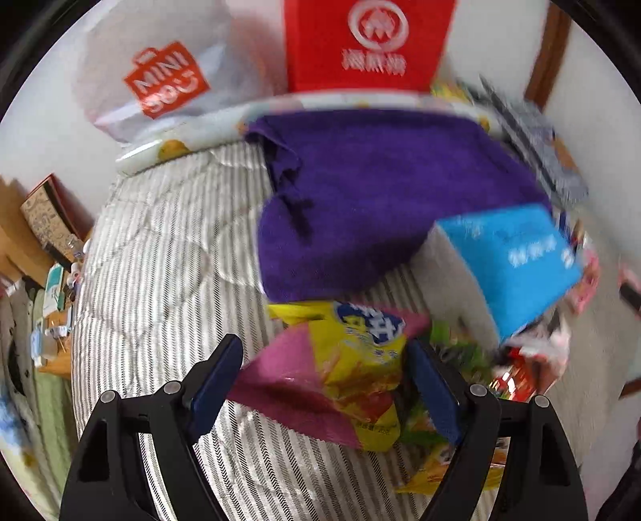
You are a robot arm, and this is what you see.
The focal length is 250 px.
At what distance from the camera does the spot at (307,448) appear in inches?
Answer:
Depth: 4.9 inches.
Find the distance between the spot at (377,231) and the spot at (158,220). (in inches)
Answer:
Around 8.5 inches.
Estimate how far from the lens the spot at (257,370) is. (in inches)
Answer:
4.0 inches or so.
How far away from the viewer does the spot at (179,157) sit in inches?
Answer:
Estimated at 9.9 inches.
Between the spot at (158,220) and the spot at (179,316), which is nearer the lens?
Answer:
The spot at (179,316), it seems.
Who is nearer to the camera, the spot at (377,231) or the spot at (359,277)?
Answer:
The spot at (359,277), I think.
